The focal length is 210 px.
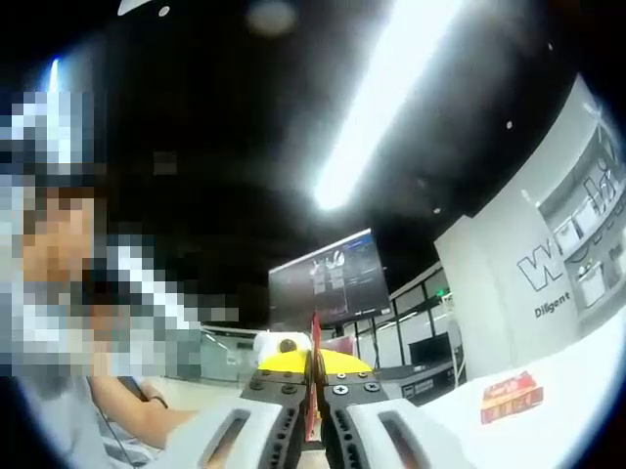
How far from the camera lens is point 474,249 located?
2.163 metres

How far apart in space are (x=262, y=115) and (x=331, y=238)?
1.866m

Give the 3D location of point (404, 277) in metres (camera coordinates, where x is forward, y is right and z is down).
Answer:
(3.926, 1.842, 0.501)

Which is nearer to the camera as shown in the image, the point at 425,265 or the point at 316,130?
the point at 316,130

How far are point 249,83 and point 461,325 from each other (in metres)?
3.559

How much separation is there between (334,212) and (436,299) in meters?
2.742

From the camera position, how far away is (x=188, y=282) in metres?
3.786

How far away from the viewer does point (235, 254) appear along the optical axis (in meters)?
3.089

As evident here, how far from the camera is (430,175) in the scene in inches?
77.82

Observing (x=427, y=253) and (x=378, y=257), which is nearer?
(x=378, y=257)

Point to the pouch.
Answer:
[315,332]

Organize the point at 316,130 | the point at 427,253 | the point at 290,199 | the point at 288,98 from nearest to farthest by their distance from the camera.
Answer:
1. the point at 288,98
2. the point at 316,130
3. the point at 290,199
4. the point at 427,253

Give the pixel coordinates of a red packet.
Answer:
(511, 396)

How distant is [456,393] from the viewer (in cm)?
62.2

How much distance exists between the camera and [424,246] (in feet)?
10.149

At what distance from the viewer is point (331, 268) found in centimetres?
87.8

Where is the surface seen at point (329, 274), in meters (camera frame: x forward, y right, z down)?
(0.873, 0.064, 0.092)

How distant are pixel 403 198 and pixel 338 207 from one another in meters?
0.814

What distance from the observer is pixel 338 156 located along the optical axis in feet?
5.395
